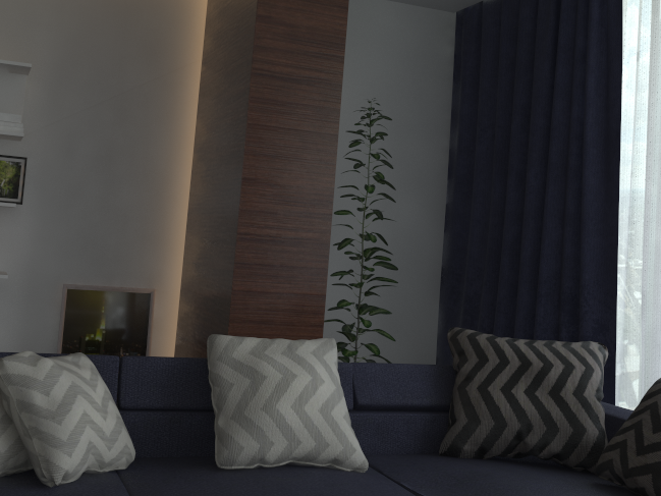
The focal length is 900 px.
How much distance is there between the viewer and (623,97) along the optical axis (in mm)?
4216

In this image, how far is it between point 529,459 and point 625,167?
62.7 inches

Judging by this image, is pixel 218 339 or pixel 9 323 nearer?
pixel 218 339

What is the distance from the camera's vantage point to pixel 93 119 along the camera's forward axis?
4942 millimetres

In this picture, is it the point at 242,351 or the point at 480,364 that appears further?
the point at 480,364

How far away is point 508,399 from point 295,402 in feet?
2.63

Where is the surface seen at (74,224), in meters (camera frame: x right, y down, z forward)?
(-1.40, -0.13, 4.93)

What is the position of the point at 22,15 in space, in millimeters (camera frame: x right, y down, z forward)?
(-1673, -1259, 4781)

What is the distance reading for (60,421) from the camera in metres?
2.53

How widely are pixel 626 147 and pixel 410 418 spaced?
180cm

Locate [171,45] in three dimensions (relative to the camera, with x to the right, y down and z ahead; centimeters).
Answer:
(-92, -116, 509)

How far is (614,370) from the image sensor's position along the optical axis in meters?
4.16

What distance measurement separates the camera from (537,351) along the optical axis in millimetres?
3322

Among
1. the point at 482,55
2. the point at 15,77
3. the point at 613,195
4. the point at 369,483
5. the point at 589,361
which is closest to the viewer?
the point at 369,483

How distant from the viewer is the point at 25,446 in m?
2.51

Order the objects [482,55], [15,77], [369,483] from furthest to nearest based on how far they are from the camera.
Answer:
[482,55] > [15,77] > [369,483]

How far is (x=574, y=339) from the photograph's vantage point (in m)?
4.46

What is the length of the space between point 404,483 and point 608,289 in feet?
5.80

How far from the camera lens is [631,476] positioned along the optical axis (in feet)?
9.31

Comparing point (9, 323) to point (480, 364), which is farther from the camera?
point (9, 323)

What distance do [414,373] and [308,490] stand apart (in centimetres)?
88

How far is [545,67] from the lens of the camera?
4674 millimetres

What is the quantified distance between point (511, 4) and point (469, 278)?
1599 mm
